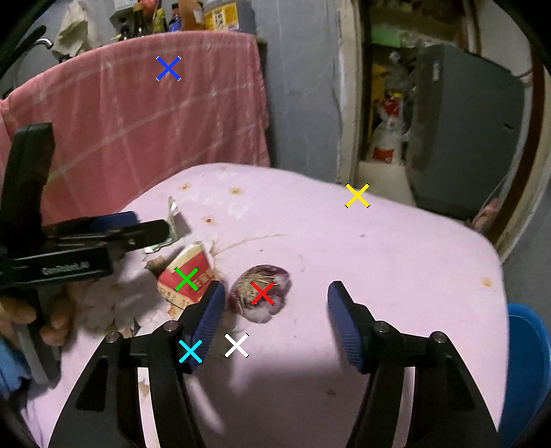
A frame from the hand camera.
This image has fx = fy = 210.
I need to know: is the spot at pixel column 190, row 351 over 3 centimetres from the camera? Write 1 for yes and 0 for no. 1
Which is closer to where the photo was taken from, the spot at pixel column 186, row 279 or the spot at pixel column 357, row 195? The spot at pixel column 186, row 279.
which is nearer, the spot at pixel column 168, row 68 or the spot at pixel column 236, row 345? The spot at pixel column 236, row 345.
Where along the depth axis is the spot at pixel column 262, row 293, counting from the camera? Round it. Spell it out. Thirteen centimetres.
